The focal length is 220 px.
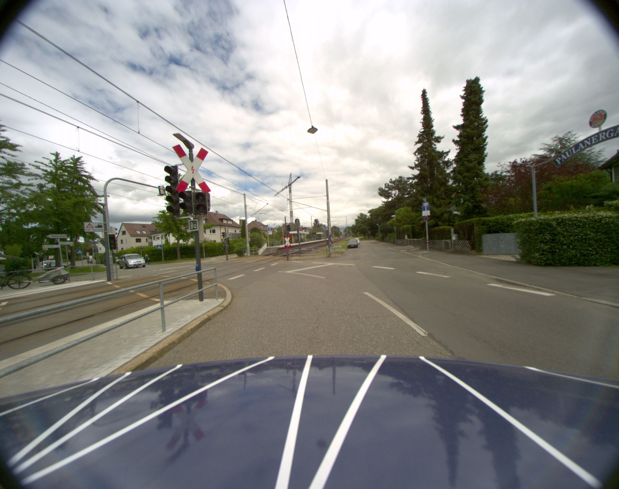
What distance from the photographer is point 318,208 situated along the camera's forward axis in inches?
1099

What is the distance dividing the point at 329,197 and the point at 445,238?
46.1ft

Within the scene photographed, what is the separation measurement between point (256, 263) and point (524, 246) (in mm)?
16726

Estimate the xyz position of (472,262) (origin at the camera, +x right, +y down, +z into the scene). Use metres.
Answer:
(8.67, 0.82, 11.68)

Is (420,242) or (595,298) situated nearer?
(595,298)

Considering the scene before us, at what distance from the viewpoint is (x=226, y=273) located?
13.5 m

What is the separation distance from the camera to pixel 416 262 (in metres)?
13.7

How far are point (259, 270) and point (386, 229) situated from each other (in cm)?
4173

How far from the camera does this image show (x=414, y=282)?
7964mm

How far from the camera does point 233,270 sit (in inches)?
588

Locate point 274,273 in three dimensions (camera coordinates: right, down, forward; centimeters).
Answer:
(-209, 152, 1247)

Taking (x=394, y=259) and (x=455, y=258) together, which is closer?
(x=455, y=258)

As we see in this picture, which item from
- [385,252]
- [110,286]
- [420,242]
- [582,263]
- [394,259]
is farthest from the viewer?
[420,242]

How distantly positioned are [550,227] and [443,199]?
47.7ft

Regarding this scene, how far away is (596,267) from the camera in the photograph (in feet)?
25.3

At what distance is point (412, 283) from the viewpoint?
8030 millimetres

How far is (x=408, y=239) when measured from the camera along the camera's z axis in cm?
3078

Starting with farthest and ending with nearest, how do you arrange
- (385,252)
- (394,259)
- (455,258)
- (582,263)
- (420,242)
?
1. (420,242)
2. (385,252)
3. (394,259)
4. (455,258)
5. (582,263)

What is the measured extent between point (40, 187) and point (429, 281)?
3174cm

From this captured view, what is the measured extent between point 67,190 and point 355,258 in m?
32.1

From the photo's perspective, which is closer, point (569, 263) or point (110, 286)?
point (569, 263)

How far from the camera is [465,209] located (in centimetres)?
1904

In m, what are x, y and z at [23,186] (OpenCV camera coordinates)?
(-21.05, -4.39, 15.91)
